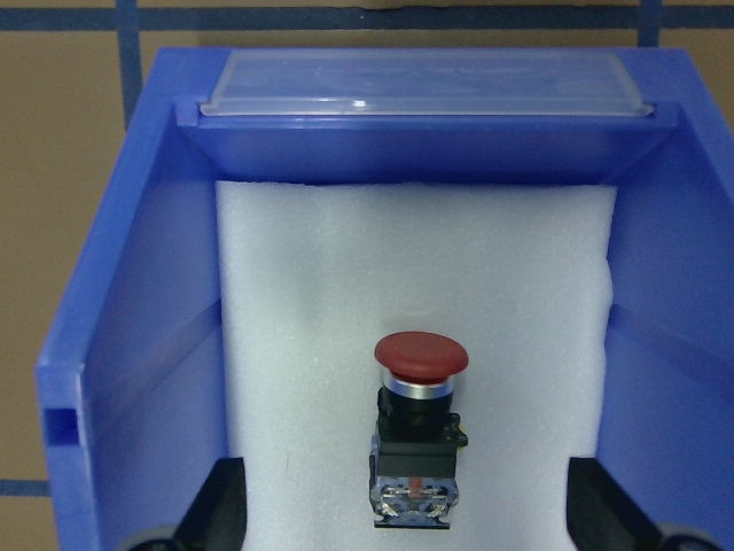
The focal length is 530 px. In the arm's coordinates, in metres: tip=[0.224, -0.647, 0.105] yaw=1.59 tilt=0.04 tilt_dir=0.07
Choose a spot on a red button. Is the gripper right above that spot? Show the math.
Red button: pixel (424, 358)
Going straight down, the gripper lands at: (401, 402)
Gap right in the picture ≈ 0.009 m
Gap up in the picture ≈ 0.018 m
Picture right, in the arm's axes = (cos(yaw), sin(yaw)) = (cos(1.59), sin(1.59)) = (-0.019, 1.000)
Picture up, in the arm's axes = (-sin(yaw), cos(yaw)) = (-1.000, -0.019)
Move = gap right × picture right + gap up × picture up = 0.009 × (-0.019, 1.000) + 0.018 × (-1.000, -0.019) = (-0.018, 0.009) m
New position = tip + move = (0.224, -0.647) + (-0.018, 0.009) = (0.206, -0.638) m
Length of the move = √((-0.018)² + 0.009²) = 0.02012 m
Lined up (within 0.02 m)? 0.02012 ≥ 0.02, so no
